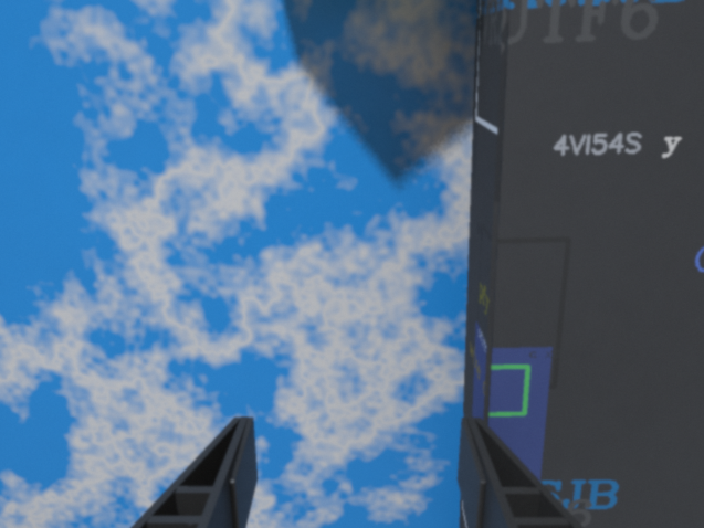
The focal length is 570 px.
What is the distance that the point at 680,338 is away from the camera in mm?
123

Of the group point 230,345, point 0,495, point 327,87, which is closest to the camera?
point 327,87

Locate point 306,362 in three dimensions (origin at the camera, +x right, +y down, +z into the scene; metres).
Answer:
(-0.013, 0.028, 0.160)

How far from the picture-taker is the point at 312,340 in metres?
0.16

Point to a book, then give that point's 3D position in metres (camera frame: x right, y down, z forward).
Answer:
(650,256), at (0.061, -0.001, 0.117)

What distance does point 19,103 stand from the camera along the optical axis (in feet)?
0.45

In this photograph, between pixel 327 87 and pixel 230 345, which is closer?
pixel 327 87

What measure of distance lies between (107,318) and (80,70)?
6.4cm

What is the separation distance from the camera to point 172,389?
164mm

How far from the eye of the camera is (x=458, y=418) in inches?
6.48

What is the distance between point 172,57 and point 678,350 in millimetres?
130

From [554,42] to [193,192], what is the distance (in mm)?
89

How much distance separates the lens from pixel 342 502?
0.18 metres

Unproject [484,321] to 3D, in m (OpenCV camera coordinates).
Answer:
(0.029, 0.013, 0.128)

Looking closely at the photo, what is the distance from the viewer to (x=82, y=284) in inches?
6.04

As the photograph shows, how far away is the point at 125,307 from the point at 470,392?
9.5 cm

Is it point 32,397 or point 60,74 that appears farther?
point 32,397

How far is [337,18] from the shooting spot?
12.9 centimetres
